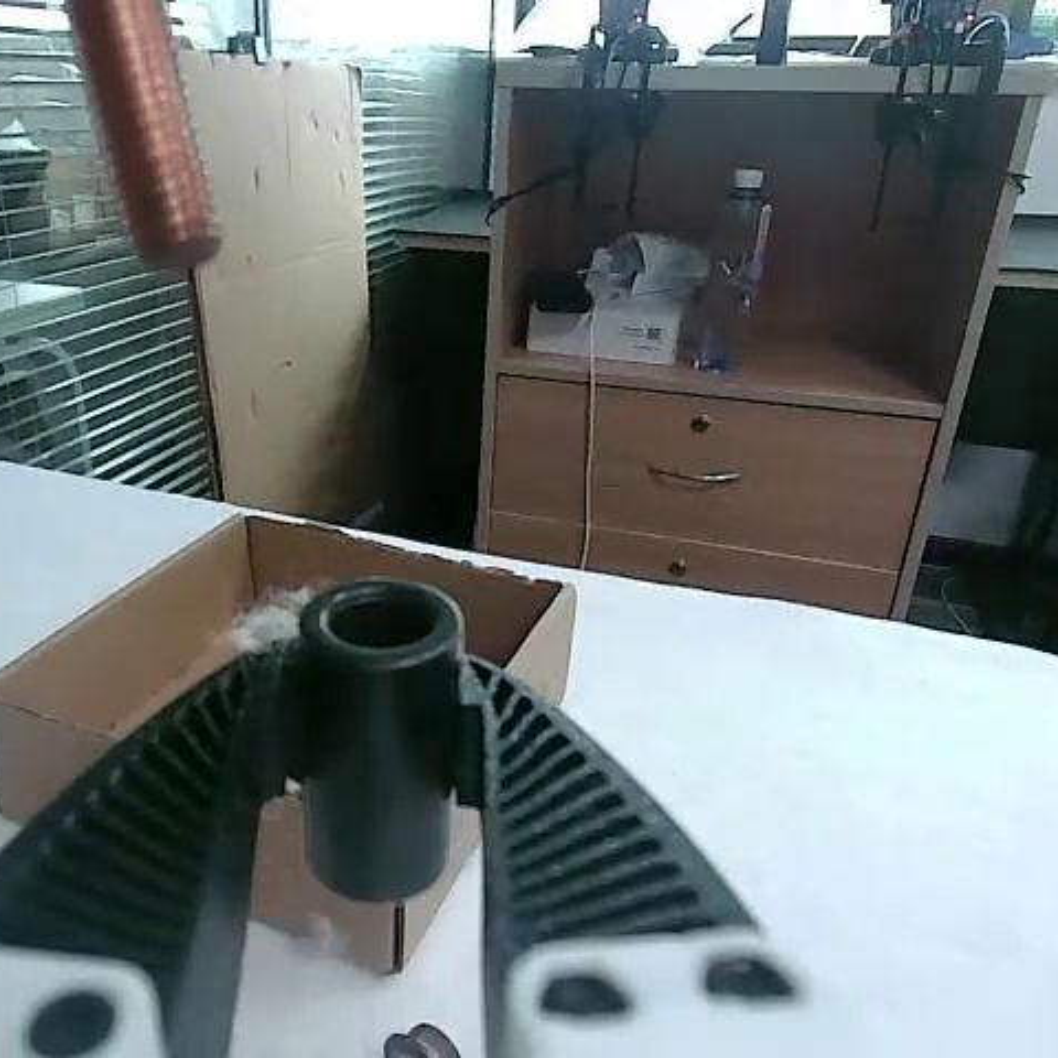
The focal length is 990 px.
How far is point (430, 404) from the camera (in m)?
2.321
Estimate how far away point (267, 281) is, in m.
1.705
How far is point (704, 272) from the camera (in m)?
1.657
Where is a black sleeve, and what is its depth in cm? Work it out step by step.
Location: (384, 761)
Edges: (363, 900), (385, 581)
Apparent size = sqrt((385 - 363)^2 + (900 - 581)^2) = 320 px
Physical size: about 4.4 cm
Depth = focal length * physical size / apparent size = 990 * 4.4 / 320 = 13.6 cm
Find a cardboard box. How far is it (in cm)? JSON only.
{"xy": [106, 686], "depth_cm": 36.0}
